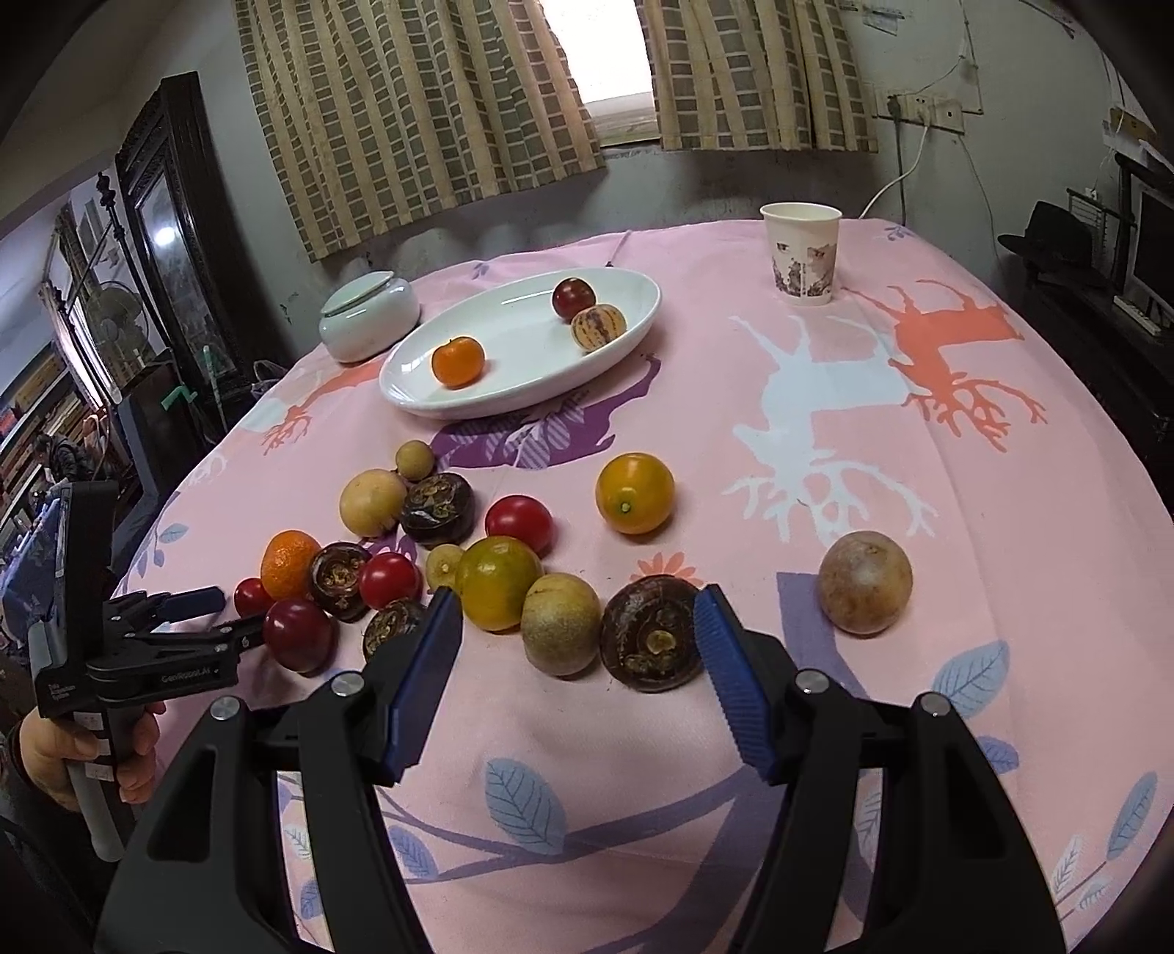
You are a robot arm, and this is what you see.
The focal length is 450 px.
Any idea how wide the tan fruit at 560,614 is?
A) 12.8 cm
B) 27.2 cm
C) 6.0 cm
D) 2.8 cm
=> D
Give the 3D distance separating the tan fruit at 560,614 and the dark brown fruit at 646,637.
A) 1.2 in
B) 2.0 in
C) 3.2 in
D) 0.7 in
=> A
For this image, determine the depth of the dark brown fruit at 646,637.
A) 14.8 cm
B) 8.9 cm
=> A
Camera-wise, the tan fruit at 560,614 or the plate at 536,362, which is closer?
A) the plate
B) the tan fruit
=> B
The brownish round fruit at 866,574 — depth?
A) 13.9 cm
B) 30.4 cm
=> A
